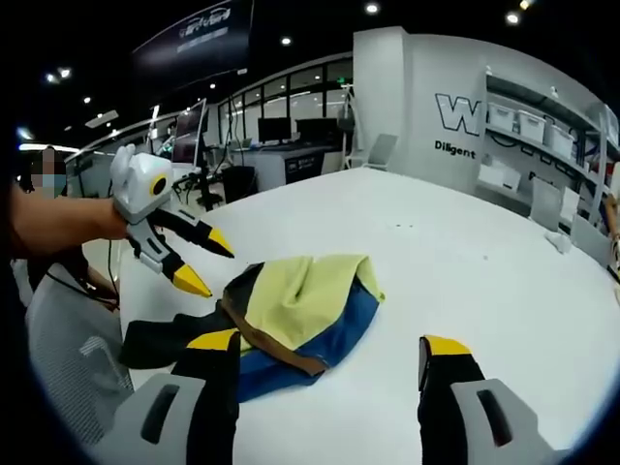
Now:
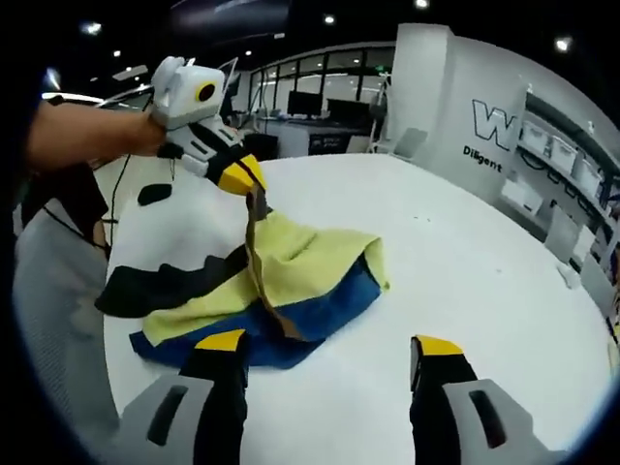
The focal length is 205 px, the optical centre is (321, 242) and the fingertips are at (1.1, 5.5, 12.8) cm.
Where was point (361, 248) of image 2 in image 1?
[354, 269]
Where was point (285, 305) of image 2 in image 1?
[302, 345]
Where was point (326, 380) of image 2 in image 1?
[343, 396]
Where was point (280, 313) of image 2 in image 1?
[299, 354]
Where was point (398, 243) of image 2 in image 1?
[385, 255]
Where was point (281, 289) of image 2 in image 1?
[294, 332]
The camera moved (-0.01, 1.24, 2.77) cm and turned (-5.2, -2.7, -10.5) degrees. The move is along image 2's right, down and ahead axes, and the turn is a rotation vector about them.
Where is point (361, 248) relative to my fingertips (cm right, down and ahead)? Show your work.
In image 1: (354, 269)
Lens distortion: small
Corrected for the turn = (354, 269) rotated by (5.2, 2.7, 10.5) degrees = (360, 257)
Disparity in y = 257 - 248 = 9 px, too small to triangulate
Estimated depth: about 21.3 cm
Right of the camera = (x - centre x) * depth / focal length = (361 - 321) * 21.3 / 205 = 4.2 cm
Down from the camera = (y - centre y) * depth / focal length = (248 - 242) * 21.3 / 205 = 0.6 cm
From the fingertips = (right, down, depth) - fingertips = (4.2, 0.6, 21.3) - (1.1, 5.5, 12.8) = (3.1, -4.9, 8.5) cm
Between the fingers? no
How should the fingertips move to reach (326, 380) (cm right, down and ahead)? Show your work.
In image 1: (343, 396)
Lens distortion: too large to triangulate
Estimated depth: about 15.1 cm
Right of the camera: about 0.5 cm
Down from the camera: about 12.2 cm
From the fingertips = (right, down, depth) - fingertips = (0.5, 12.2, 15.1) - (1.1, 5.5, 12.8) = (-0.6, 6.7, 2.3) cm
Between the fingers? no
